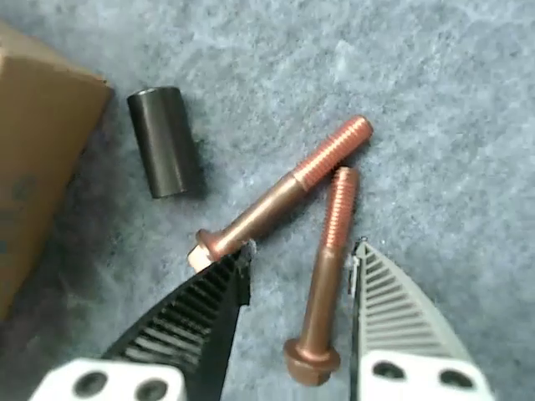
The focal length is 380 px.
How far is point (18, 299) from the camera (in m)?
0.151
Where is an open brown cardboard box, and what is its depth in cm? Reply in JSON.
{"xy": [34, 151], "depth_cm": 11.2}
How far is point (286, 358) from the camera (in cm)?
13.4
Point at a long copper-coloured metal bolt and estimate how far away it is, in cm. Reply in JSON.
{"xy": [322, 285], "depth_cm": 13.0}
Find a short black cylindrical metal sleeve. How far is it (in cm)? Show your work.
Pixel: (163, 143)
Endpoints: (152, 88), (180, 195)
Size in pixels = √((180 − 152)² + (195 − 88)²) = 111 px
True size ≈ 3.5 cm
Distance = focal length × true size / size in pixels = 380 × 3.5 / 111 = 12.0 cm
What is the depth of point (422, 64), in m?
0.125
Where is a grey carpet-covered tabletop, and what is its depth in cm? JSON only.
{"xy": [434, 100], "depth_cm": 12.6}
